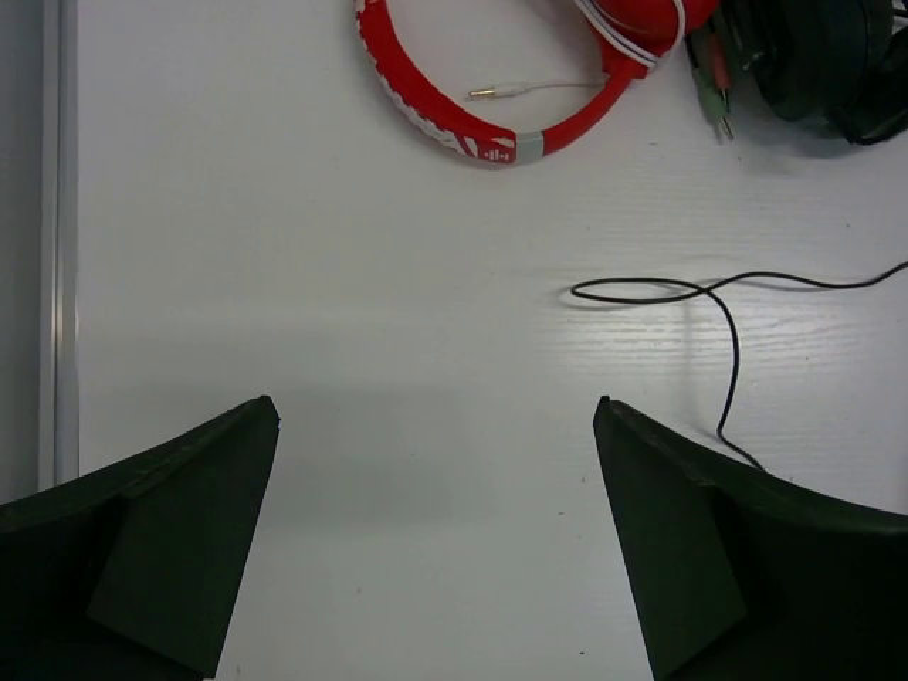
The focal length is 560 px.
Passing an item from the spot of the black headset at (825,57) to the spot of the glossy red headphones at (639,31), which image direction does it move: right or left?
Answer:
left
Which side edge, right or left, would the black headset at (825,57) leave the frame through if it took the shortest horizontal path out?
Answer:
right
